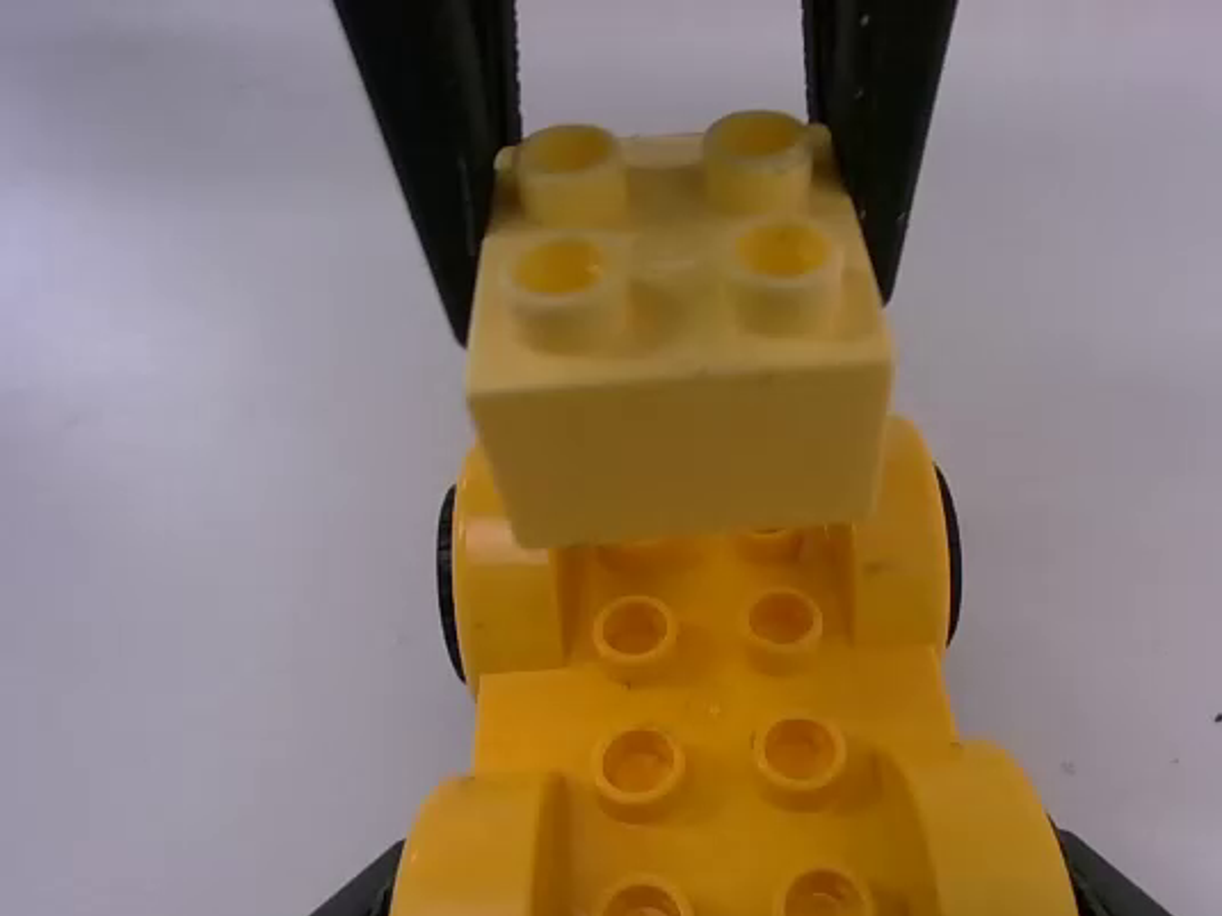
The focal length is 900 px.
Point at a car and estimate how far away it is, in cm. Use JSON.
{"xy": [716, 697], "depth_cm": 9.8}
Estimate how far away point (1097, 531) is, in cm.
13.9
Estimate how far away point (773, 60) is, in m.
0.26
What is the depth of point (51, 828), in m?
0.11
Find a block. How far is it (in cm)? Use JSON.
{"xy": [686, 437], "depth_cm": 7.2}
